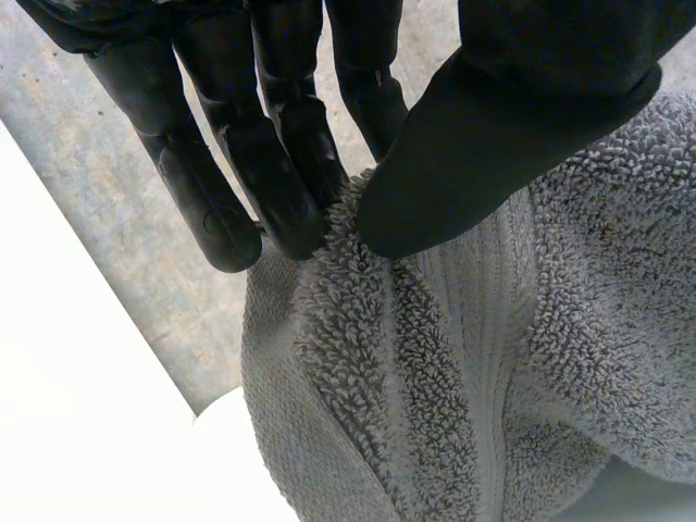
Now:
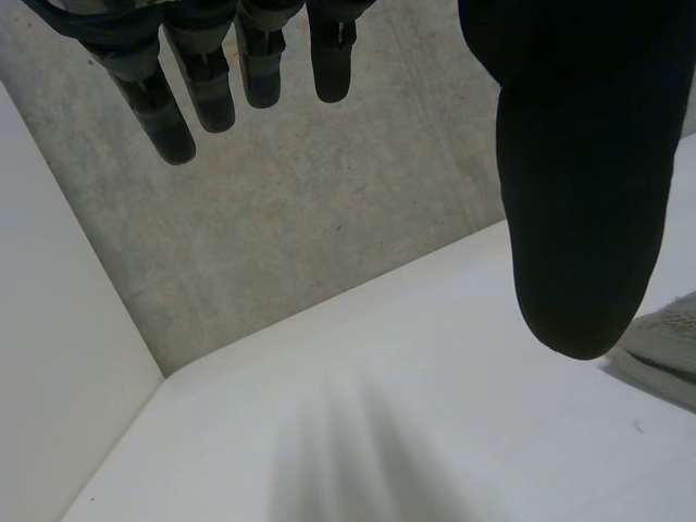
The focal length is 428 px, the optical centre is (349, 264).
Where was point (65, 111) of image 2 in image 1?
[79, 163]
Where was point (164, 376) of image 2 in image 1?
[195, 413]
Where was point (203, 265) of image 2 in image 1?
[226, 304]
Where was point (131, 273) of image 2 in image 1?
[155, 316]
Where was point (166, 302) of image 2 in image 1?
[192, 342]
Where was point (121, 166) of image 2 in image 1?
[138, 213]
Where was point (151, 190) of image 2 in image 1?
[169, 235]
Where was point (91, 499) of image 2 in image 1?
out of view
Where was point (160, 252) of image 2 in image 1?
[182, 294]
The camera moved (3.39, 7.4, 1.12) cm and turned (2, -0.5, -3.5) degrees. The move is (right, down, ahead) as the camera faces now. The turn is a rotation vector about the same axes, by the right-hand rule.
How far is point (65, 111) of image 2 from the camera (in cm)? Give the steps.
Match in image 1: (79, 163)
Lens distortion: small
Corrected for the turn = (79, 163) rotated by (-2, 0.5, 3.5) degrees = (92, 163)
Parallax in y = 163 - 111 = 52 px
Pixels from centre = 163 - 264 = -101 px
Depth = (focal length * move down - pixels from centre * move ahead) / parallax = (428 * 7.4 - (-101) * 1.12) / 52 = (3167.2 - (-113.12)) / 52 = 3280.32 / 52 = 63.1 cm
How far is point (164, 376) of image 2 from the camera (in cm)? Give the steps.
Match in image 1: (195, 413)
Lens distortion: small
Corrected for the turn = (195, 413) rotated by (-2, 0.5, 3.5) degrees = (188, 420)
Parallax in y = 420 - 376 = 44 px
Pixels from centre = 420 - 264 = 156 px
Depth = (focal length * move down - pixels from centre * move ahead) / parallax = (428 * 7.4 - 156 * 1.12) / 44 = (3167.2 - 174.72) / 44 = 2992.48 / 44 = 68.0 cm
